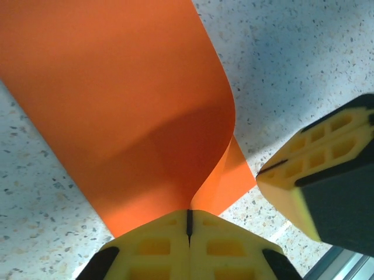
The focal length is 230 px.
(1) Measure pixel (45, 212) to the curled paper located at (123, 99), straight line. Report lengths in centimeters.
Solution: about 7.2 cm
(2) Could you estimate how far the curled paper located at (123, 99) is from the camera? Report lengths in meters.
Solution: about 0.128 m
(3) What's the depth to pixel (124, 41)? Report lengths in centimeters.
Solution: about 12.6 cm
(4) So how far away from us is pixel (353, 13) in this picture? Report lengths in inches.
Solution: about 7.7 in
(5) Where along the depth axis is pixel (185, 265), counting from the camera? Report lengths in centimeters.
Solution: about 5.6 cm
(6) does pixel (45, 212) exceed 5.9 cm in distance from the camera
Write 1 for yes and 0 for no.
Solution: 1
